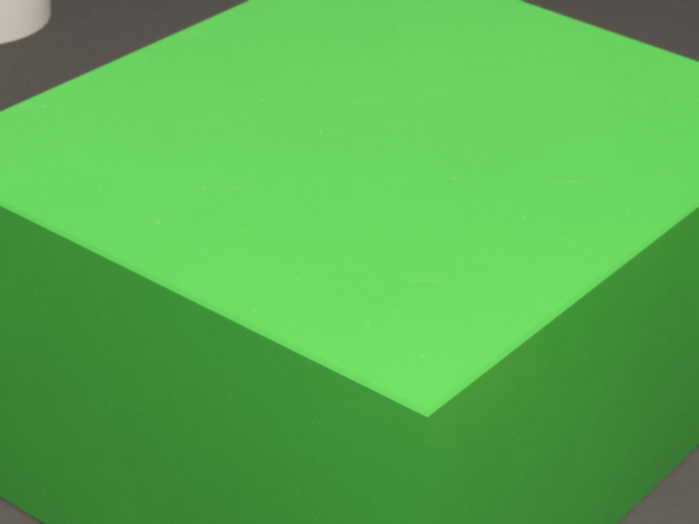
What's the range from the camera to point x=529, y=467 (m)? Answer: The depth is 0.395 m.
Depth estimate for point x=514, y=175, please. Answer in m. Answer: Its depth is about 0.425 m.
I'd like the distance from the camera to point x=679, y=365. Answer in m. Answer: The camera is 0.449 m from point x=679, y=365.
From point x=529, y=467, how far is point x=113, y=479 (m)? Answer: Close to 0.098 m.
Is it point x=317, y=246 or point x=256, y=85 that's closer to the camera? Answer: Closer: point x=317, y=246
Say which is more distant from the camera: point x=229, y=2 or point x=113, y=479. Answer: Probably point x=229, y=2.
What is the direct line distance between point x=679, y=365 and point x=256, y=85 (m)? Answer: Estimated: 0.128 m.
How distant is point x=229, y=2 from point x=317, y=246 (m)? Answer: About 0.343 m apart.
